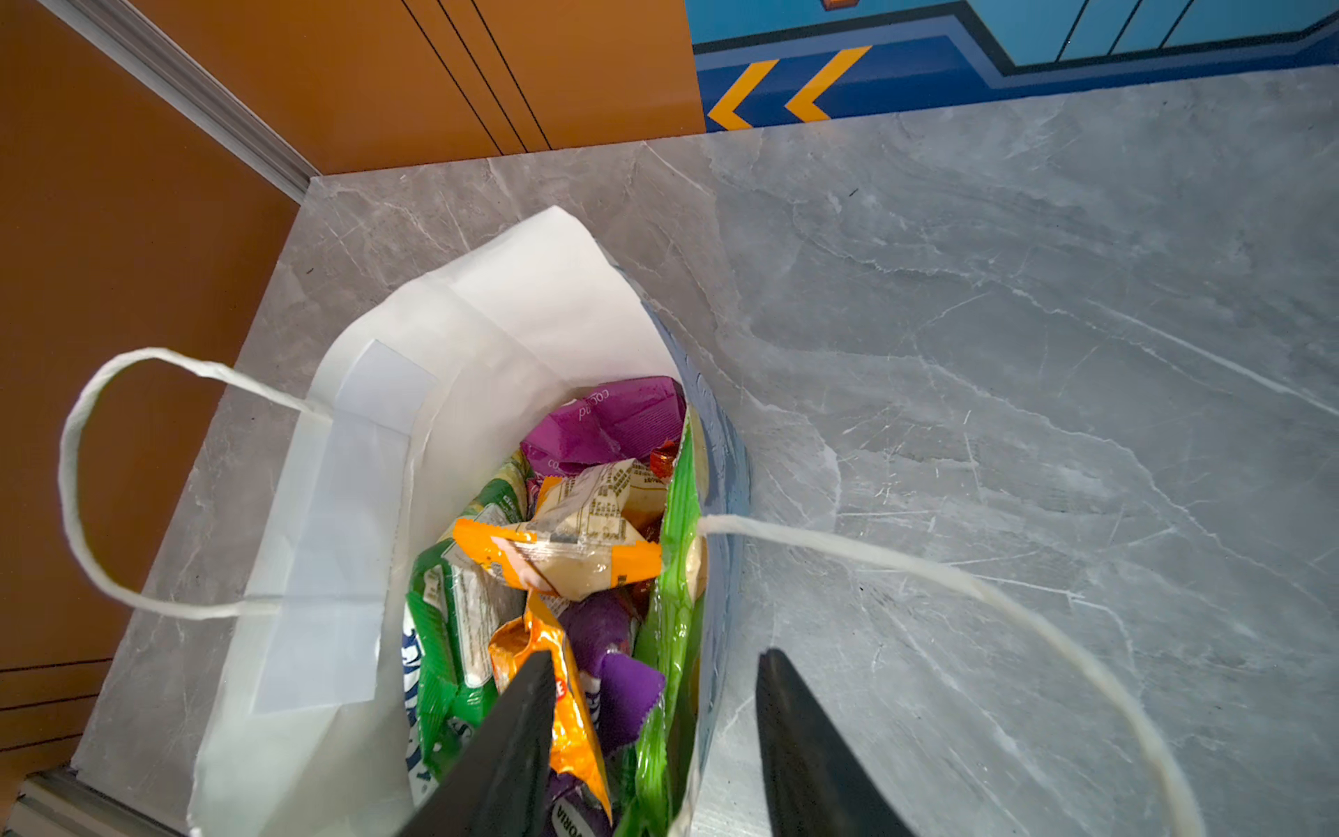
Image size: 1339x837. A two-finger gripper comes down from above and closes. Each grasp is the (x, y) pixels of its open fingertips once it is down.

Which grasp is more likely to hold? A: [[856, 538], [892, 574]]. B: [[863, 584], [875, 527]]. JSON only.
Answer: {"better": "B", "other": "slips"}

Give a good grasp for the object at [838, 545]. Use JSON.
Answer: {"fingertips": [[855, 593], [856, 511]]}

